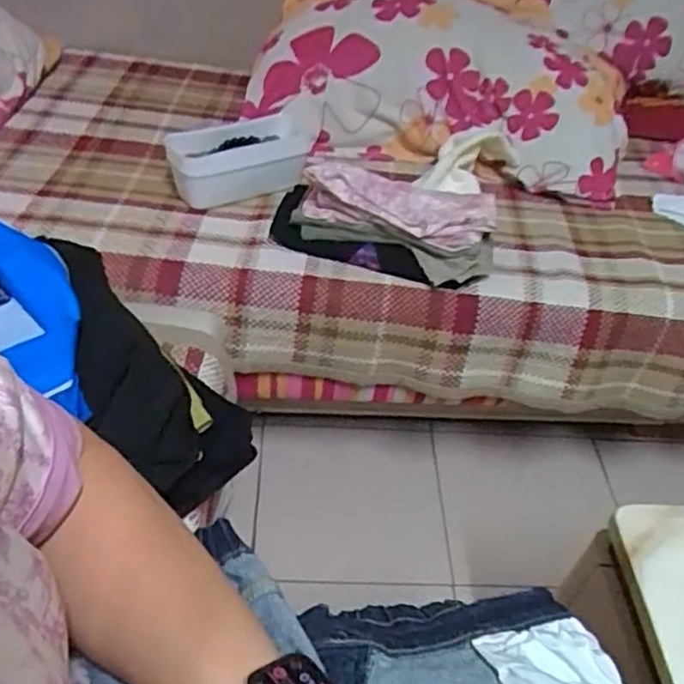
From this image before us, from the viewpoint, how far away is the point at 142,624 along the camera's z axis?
324 millimetres

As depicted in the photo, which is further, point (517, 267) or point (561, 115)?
point (561, 115)

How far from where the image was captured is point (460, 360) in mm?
909

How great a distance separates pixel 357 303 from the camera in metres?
0.887

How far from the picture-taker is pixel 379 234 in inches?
35.18

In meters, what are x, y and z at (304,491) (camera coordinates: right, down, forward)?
(-0.068, 0.272, 1.174)

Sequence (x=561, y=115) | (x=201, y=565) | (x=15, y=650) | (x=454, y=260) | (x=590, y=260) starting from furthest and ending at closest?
(x=561, y=115)
(x=590, y=260)
(x=454, y=260)
(x=201, y=565)
(x=15, y=650)

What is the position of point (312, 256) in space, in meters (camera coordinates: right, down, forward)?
(-0.040, -0.118, 0.915)

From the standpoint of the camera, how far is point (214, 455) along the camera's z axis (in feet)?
2.021

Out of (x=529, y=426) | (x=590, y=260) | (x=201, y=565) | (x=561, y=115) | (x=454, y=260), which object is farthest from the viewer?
(x=529, y=426)

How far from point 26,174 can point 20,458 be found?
858 millimetres

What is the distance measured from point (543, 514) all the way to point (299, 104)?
0.779 m

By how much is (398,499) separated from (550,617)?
2.349 feet

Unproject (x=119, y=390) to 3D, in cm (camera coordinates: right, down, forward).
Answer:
(-19.0, 4.2, 56.2)

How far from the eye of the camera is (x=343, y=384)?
0.941 meters

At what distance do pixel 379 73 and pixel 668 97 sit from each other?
0.640m

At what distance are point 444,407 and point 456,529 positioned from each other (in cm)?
21.0

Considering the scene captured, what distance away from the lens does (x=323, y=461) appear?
3.811ft

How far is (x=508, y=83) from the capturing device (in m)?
1.108

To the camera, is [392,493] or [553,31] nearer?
[392,493]

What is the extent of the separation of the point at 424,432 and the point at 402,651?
80.5cm

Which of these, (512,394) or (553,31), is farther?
(553,31)

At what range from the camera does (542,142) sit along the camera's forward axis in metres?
1.100
